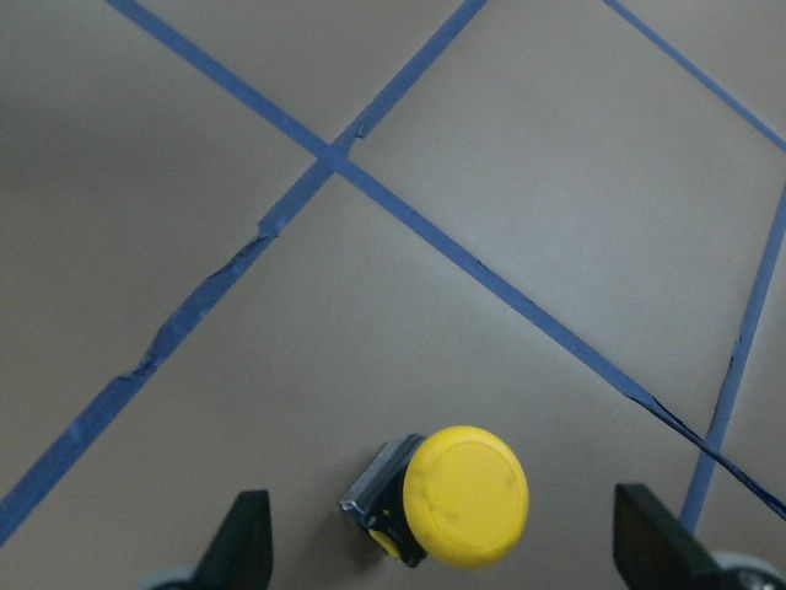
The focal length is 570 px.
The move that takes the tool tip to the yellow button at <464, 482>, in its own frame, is 0.8 centimeters to the right, 0.6 centimeters up and 0.0 centimeters back.
